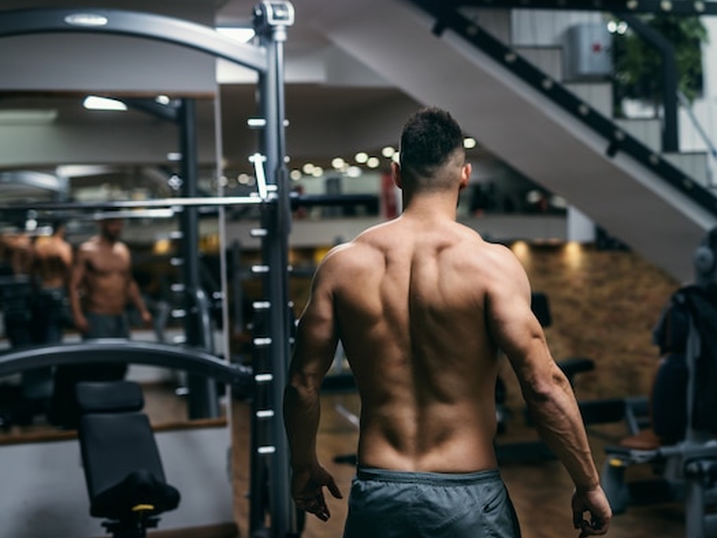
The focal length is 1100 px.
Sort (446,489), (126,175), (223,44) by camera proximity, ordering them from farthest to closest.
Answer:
(126,175) > (223,44) > (446,489)

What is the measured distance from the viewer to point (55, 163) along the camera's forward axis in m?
6.70

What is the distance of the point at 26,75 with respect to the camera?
4820 millimetres

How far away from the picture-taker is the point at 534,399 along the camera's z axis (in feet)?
7.26

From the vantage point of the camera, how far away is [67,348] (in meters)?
4.11

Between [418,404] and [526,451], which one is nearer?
[418,404]

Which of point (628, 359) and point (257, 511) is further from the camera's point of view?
point (628, 359)

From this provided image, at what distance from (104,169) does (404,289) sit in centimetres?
494

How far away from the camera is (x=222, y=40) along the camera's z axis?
12.9 feet

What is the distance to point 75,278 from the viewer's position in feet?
22.3

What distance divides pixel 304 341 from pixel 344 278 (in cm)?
17

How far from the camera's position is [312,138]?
31.9 feet

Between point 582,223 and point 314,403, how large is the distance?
23.7 feet

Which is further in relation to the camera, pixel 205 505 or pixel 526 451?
pixel 526 451

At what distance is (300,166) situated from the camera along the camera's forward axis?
12346 mm

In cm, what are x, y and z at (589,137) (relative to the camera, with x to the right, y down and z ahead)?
(118, -67, 560)

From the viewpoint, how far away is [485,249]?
2287 millimetres

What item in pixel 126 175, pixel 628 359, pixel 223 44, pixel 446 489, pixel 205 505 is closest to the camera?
pixel 446 489

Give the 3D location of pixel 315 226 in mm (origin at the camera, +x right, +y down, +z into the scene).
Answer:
(-484, -477, 12351)

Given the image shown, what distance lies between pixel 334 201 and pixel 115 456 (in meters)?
1.29

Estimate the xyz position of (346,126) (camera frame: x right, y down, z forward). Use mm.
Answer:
(-103, -1259, 9708)

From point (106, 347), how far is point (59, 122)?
1.94 metres

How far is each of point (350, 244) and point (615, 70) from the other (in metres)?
4.17
